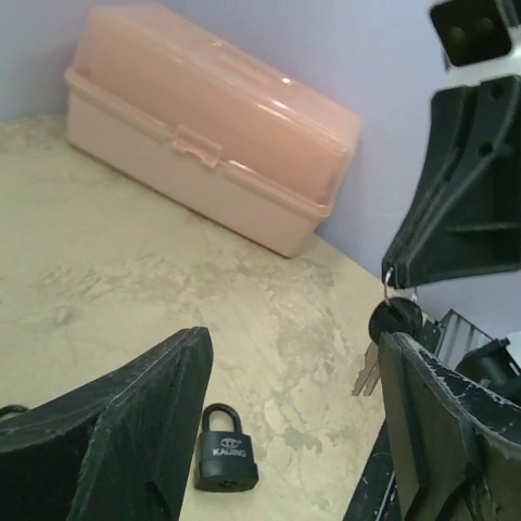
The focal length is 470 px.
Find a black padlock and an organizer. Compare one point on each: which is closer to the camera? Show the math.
Black padlock: pixel (226, 467), depth: about 42.0 cm
Organizer: pixel (191, 116), depth: about 64.8 cm
Compare the depths: 42.0 < 64.8
Closer: black padlock
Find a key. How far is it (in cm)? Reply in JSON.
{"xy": [396, 317], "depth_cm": 21.7}
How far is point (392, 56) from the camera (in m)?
0.76
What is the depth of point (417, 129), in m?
0.79
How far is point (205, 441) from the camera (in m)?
0.43
